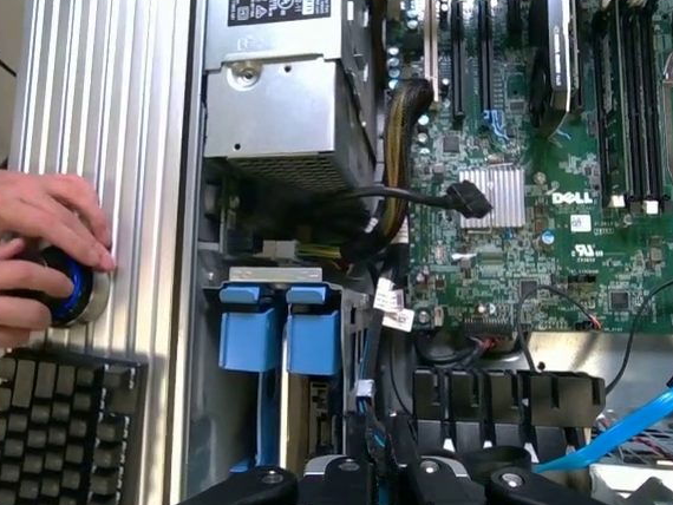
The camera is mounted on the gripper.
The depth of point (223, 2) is 22.2 cm.
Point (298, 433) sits 21.0 cm from the camera.
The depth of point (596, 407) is 23.9 cm.
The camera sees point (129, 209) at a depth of 41.5 cm.
